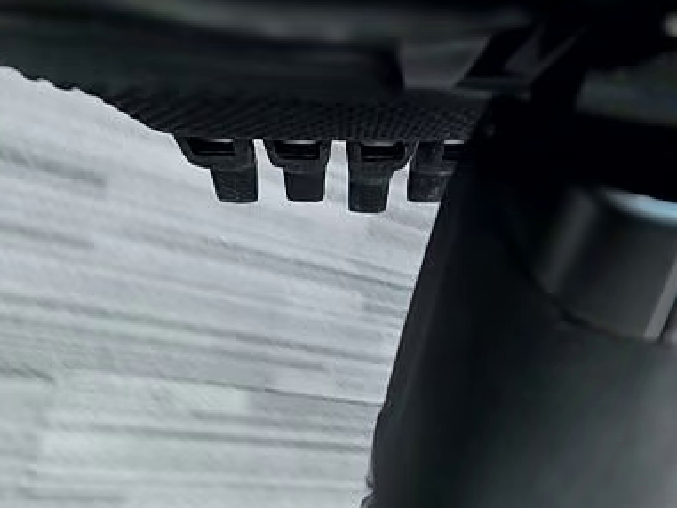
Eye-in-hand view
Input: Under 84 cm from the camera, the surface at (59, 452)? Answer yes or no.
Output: Yes
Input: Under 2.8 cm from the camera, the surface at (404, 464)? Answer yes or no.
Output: No
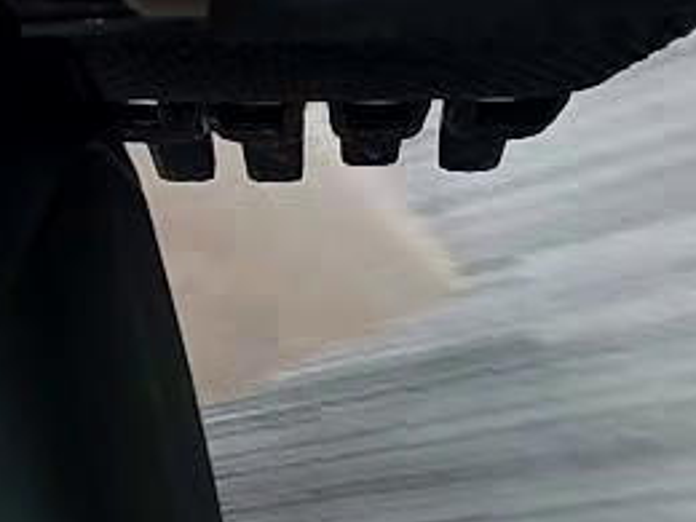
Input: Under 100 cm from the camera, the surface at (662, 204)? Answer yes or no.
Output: Yes
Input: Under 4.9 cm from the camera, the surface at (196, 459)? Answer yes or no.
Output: No
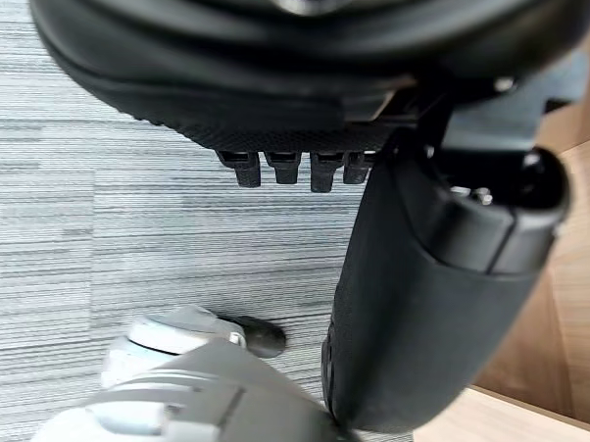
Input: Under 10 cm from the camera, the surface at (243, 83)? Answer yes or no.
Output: Yes
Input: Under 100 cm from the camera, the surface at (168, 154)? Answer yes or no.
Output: Yes
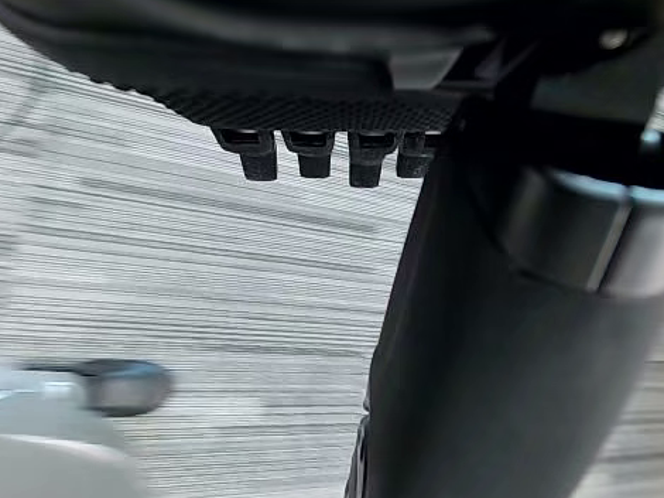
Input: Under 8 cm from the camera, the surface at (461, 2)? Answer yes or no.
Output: Yes
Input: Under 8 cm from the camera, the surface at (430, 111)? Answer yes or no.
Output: Yes
